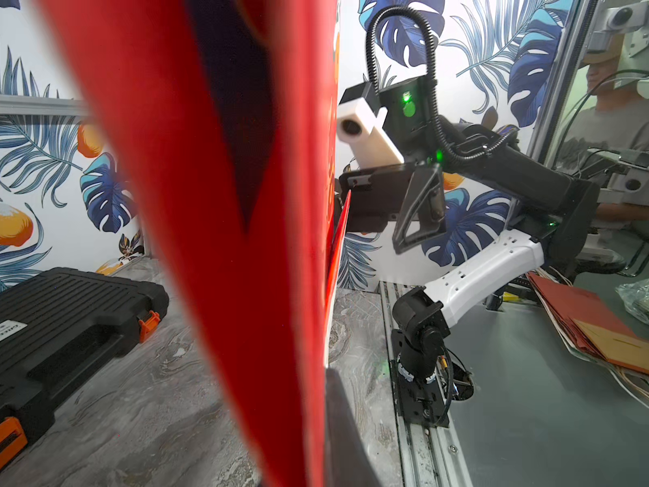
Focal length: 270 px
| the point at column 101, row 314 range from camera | 47.9cm |
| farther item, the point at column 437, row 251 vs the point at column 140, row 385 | the point at column 437, row 251 |
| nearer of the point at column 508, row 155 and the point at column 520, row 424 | the point at column 508, row 155 |
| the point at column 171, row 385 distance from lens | 45.7cm |
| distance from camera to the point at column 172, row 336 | 55.2cm |
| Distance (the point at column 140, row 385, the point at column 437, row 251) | 71.7cm |
